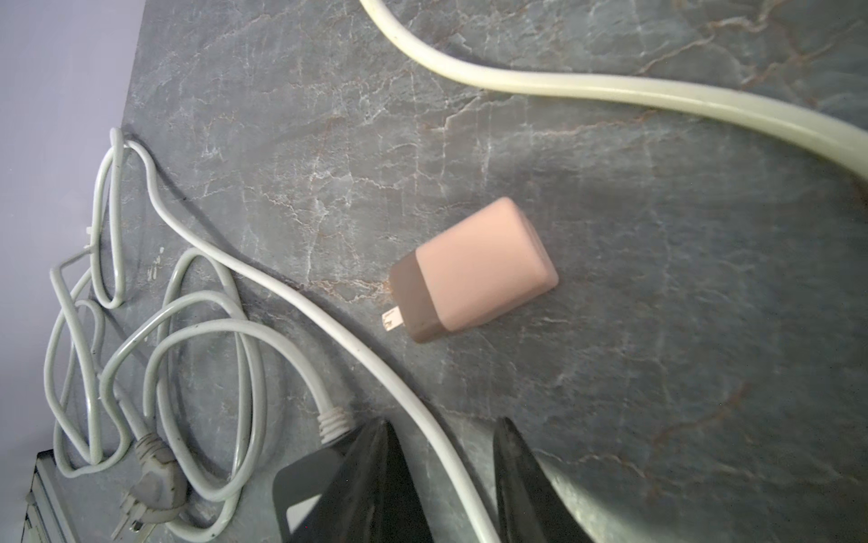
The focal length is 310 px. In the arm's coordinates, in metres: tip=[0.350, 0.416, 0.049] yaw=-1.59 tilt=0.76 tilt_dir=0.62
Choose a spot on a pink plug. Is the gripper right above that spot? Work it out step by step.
Pink plug: pixel (474, 270)
Spot straight below the gripper: (476, 403)
Offset right in the picture ≈ 0.017 m
Offset up in the picture ≈ 0.046 m
Picture right, in the arm's axes = (cos(yaw), sin(yaw)) = (cos(-1.59), sin(-1.59)) = (-0.019, -1.000)
Picture up, in the arm's axes = (-sin(yaw), cos(yaw)) = (1.000, -0.019)
Move = offset right × picture right + offset up × picture up = 0.017 × (-0.019, -1.000) + 0.046 × (1.000, -0.019) = (0.046, -0.018) m
Goal = tip + move = (0.350, 0.416) + (0.046, -0.018) = (0.396, 0.398) m
Distance to move = √(0.046² + (-0.018)²) = 0.049 m
Lined up (within 0.02 m)? 0.049 ≥ 0.02, so no
